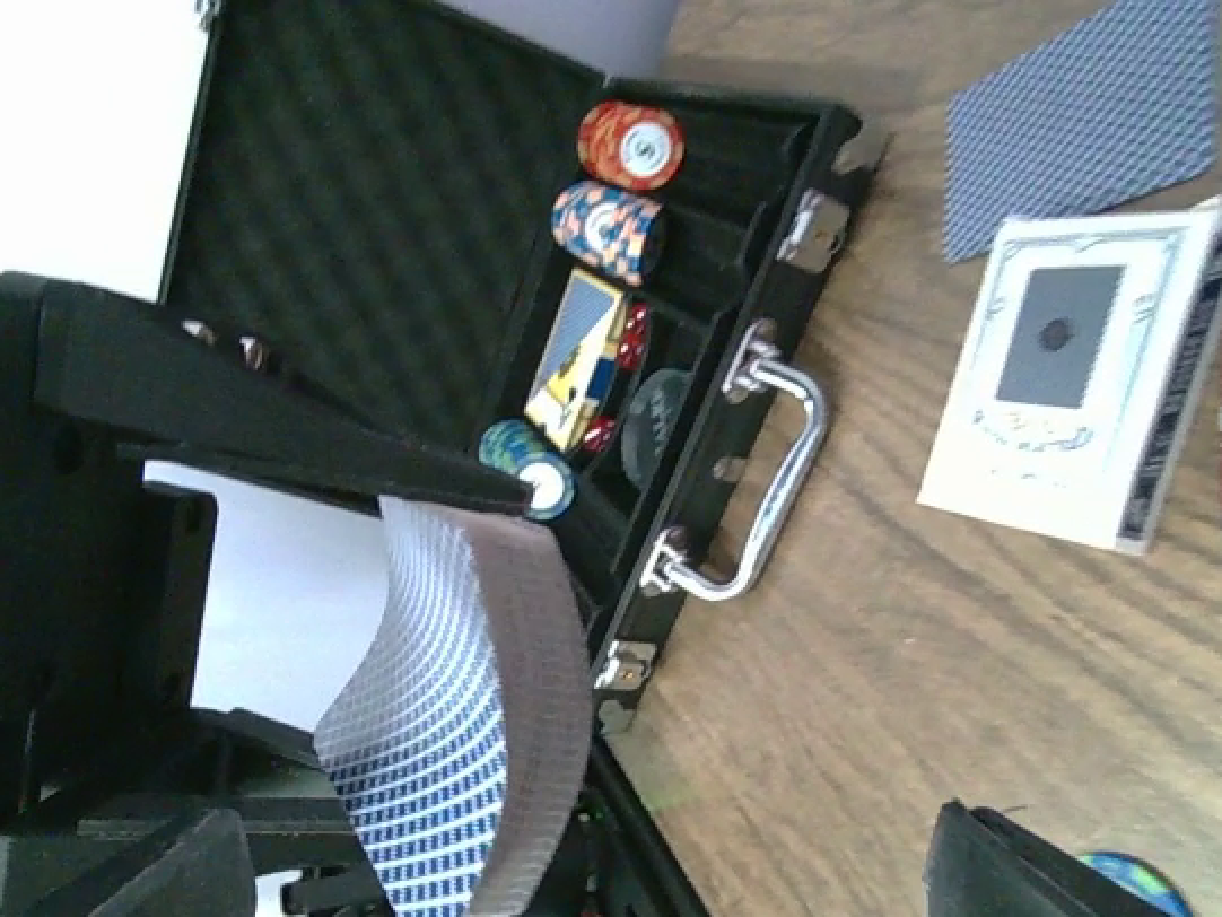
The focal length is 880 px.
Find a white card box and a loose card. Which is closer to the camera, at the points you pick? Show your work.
White card box: at (1087, 373), depth: about 24.1 cm
Loose card: at (1087, 116), depth: about 27.2 cm
Compare the depths: 24.1 < 27.2
Closer to the camera: white card box
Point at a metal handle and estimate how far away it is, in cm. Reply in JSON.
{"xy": [766, 529], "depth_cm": 36.3}
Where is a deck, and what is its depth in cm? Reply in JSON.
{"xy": [459, 719], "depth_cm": 12.6}
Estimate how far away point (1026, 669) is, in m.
0.266
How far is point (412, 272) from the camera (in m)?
0.531
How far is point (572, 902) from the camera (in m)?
0.418
